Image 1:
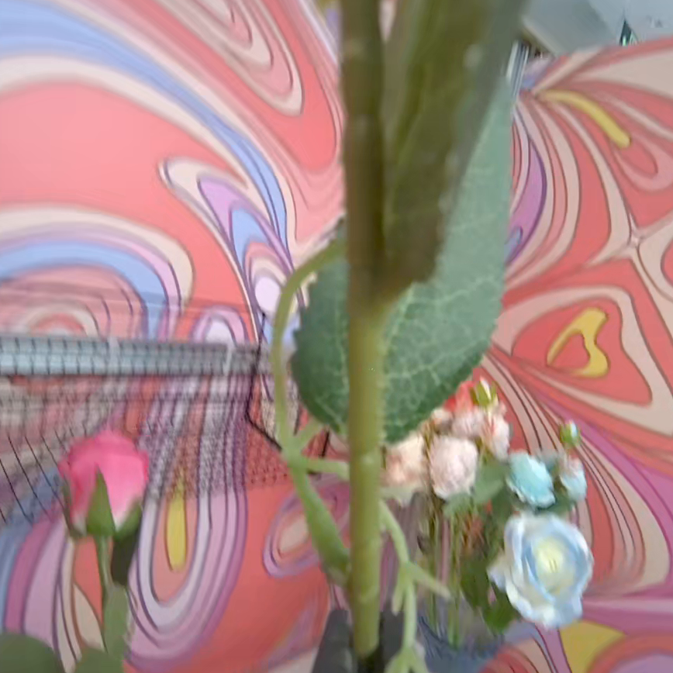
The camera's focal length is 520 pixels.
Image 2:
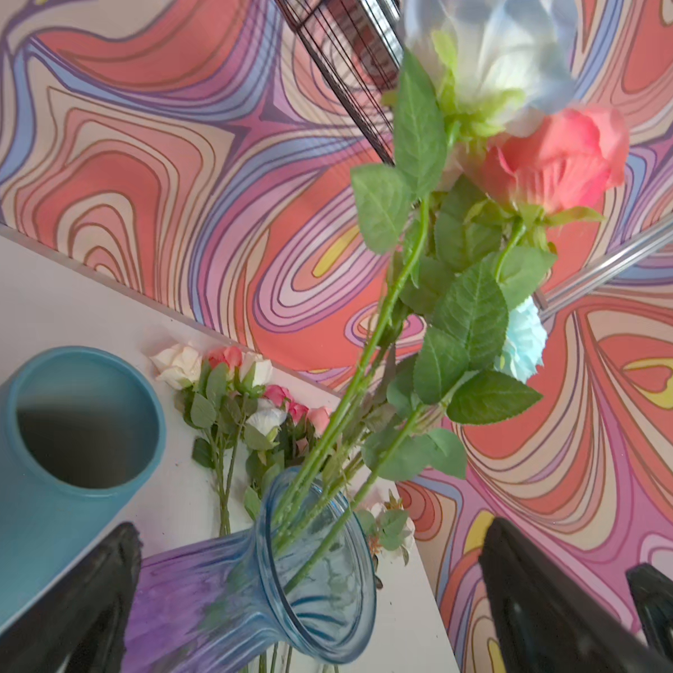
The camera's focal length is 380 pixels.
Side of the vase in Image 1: right.
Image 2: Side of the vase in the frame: left.
